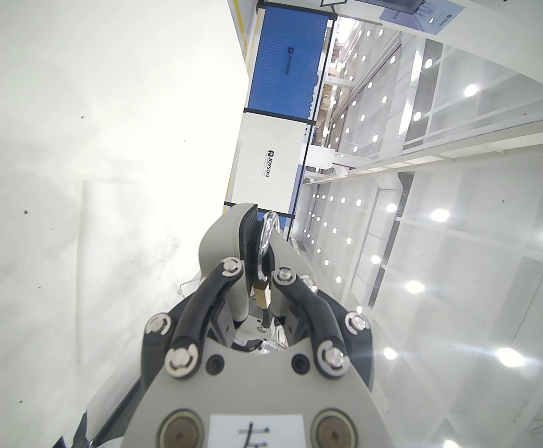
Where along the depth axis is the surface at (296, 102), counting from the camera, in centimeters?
277.1 cm
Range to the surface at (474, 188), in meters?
5.401 m
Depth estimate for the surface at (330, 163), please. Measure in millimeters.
9473 mm
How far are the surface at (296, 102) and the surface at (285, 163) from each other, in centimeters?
82.8 cm
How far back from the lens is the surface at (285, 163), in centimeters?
295.5 cm
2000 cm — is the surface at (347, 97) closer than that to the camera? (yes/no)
yes
